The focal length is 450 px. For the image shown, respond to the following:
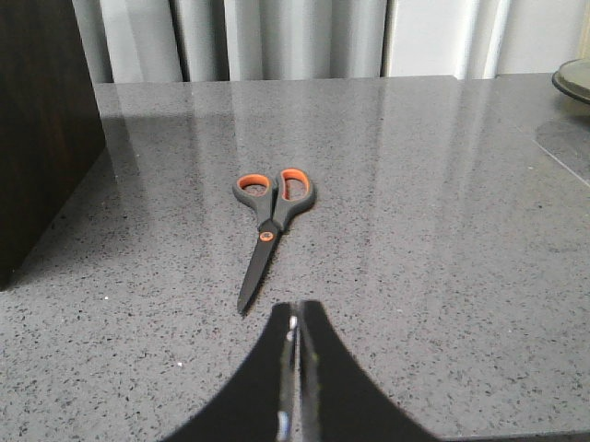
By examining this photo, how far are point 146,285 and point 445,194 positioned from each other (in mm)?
283

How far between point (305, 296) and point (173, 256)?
4.48 inches

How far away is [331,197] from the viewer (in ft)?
1.43

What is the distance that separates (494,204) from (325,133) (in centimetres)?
22.9

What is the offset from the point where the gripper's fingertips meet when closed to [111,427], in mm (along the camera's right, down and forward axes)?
(-98, 80, 119)

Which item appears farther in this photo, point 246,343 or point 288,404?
point 246,343

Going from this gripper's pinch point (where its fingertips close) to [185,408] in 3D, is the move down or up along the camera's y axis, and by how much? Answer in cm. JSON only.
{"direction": "down", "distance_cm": 7.4}

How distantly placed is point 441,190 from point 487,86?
356mm

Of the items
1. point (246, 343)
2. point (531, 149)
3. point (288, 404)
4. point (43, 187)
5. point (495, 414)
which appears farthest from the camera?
point (531, 149)

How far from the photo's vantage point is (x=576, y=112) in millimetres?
619

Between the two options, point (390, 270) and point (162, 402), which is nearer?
point (162, 402)

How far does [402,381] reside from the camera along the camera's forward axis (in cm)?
25.9

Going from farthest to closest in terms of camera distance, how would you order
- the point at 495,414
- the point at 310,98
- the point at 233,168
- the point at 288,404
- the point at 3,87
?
the point at 310,98 → the point at 233,168 → the point at 3,87 → the point at 495,414 → the point at 288,404

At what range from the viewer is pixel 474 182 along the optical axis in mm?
457

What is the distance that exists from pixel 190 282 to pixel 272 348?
10.06 inches

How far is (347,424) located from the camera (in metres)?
0.06

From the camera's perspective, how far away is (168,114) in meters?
0.62

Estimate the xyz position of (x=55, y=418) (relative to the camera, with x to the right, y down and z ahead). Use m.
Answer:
(-0.128, 0.110, 0.241)

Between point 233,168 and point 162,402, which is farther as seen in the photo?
point 233,168

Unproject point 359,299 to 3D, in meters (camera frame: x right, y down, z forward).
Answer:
(0.043, 0.062, 0.315)

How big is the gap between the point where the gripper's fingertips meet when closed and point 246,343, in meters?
0.18

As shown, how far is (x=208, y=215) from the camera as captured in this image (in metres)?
0.41

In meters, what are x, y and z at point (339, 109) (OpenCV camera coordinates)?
(0.058, -0.145, 0.641)

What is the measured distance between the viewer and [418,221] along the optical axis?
39.8 cm

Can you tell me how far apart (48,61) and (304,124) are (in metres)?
0.30

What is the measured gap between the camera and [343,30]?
0.75 m

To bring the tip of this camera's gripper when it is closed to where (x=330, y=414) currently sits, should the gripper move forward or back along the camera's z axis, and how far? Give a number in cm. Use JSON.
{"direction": "back", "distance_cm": 5.0}
